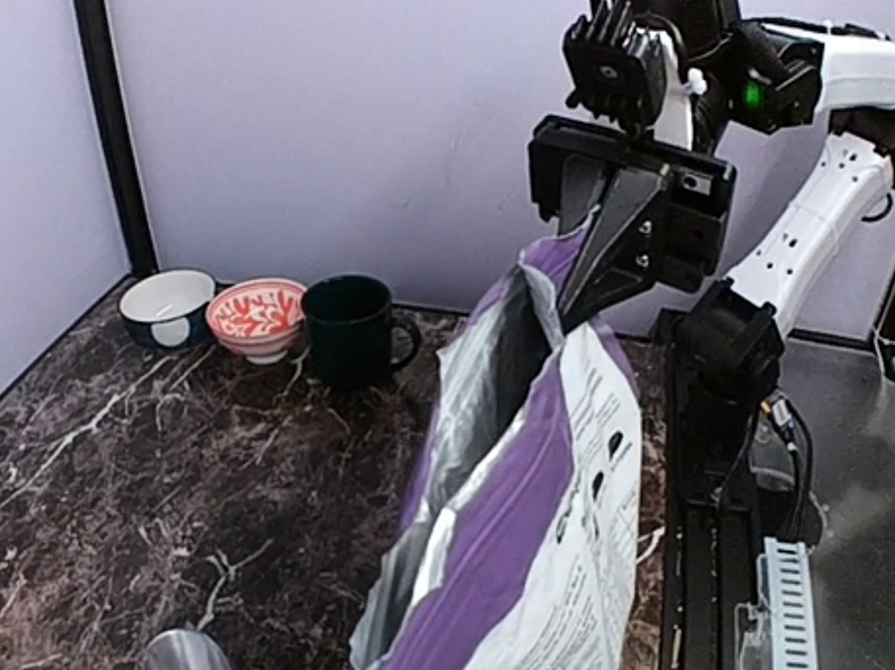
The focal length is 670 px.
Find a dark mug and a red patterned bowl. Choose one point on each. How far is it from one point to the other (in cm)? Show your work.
Dark mug: pixel (345, 330), depth ≈ 62.6 cm
Red patterned bowl: pixel (253, 318), depth ≈ 74.2 cm
Gap in the image plane ≈ 11.2 cm
Depth gap = 74.2 − 62.6 = 11.6 cm
Total distance = √(gap in the image plane² + depth gap²) = √(11.2² + 11.6²) = 16.1 cm
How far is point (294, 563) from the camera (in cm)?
51.2
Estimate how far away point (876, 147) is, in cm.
43.8
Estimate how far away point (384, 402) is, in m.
0.658
